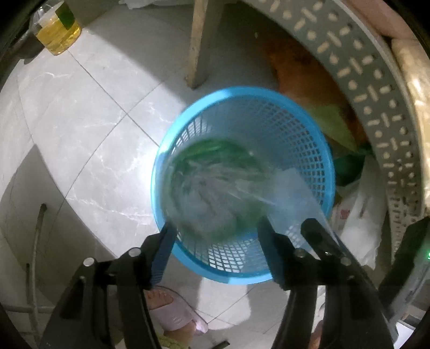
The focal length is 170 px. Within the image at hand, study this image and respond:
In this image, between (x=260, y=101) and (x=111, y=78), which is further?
(x=111, y=78)

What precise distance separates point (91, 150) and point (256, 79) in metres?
0.483

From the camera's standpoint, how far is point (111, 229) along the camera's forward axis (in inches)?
14.00

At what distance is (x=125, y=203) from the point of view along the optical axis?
1.181 feet

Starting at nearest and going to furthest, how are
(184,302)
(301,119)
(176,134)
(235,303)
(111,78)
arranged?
(176,134), (301,119), (111,78), (184,302), (235,303)

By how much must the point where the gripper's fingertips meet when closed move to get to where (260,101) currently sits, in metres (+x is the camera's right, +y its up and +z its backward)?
(0.061, 0.143, -0.069)

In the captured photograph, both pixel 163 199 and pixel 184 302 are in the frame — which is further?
pixel 184 302

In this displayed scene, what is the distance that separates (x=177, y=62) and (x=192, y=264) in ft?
1.521

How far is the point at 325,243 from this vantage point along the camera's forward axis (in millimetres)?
73

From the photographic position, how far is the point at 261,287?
446 mm

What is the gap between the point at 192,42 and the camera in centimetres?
19.5

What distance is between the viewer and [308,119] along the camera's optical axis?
0.188 metres

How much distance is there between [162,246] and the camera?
8.5 centimetres

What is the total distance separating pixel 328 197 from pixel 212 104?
0.211 metres

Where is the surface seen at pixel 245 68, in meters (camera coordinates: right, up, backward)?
(0.085, 0.319, -0.385)

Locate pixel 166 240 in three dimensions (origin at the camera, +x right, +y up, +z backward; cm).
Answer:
(-3.0, -3.6, -9.4)

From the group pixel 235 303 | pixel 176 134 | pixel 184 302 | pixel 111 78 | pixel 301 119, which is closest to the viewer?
pixel 176 134

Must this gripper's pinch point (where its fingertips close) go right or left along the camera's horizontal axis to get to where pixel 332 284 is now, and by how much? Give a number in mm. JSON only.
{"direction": "right", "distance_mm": 57}

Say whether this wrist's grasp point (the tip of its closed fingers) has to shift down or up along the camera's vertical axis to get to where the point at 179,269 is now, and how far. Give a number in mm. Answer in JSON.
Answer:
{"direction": "down", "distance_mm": 203}

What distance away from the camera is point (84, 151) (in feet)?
1.076

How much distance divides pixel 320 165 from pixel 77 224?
576 mm

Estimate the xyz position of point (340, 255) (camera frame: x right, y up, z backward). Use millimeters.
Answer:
(67, -39, -62)

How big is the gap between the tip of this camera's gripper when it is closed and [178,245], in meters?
0.070

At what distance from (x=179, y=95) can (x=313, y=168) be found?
13.41 inches

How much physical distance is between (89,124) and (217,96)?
1.214ft

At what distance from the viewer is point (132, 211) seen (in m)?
0.365
